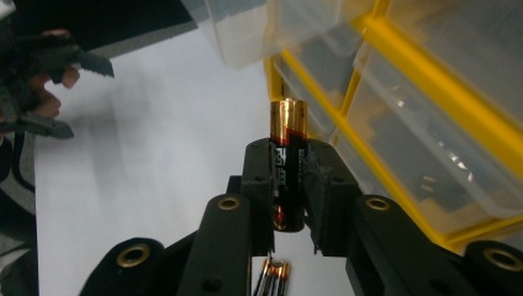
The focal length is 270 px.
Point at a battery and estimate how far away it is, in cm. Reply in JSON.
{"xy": [289, 107], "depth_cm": 8.5}
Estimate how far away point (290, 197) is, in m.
0.09
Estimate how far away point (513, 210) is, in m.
0.12
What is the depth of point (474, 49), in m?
0.11
